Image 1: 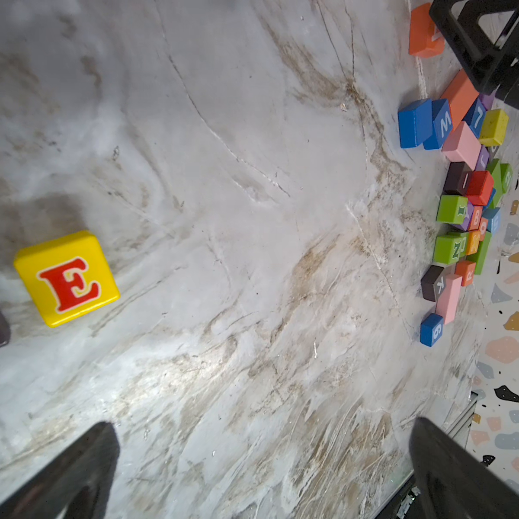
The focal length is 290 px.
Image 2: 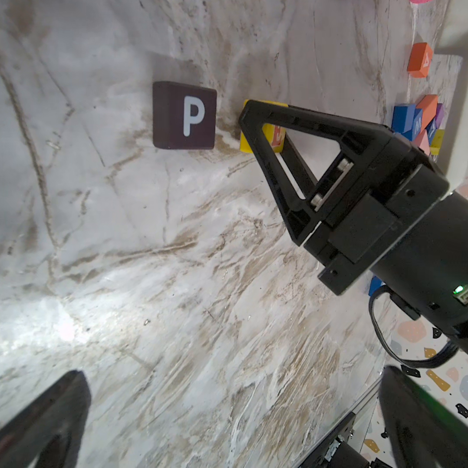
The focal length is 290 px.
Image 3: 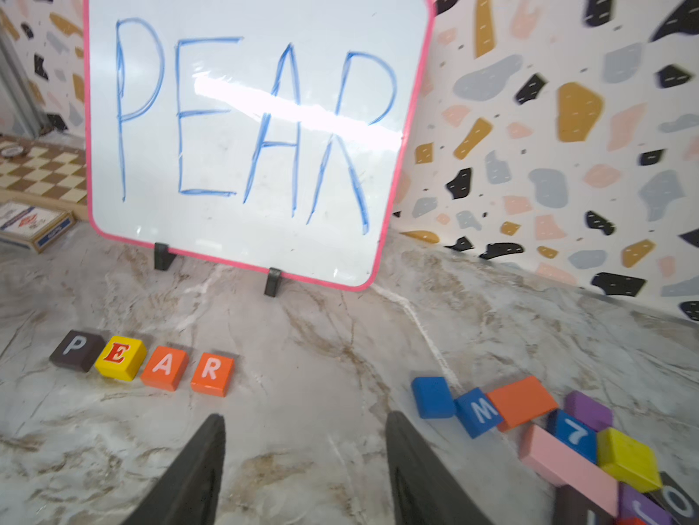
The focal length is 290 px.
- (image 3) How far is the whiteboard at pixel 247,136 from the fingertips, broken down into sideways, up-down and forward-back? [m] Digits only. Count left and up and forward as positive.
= (0.07, 0.06, 0.27)
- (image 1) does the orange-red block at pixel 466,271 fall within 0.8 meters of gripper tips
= Yes.
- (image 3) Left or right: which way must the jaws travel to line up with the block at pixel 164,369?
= left
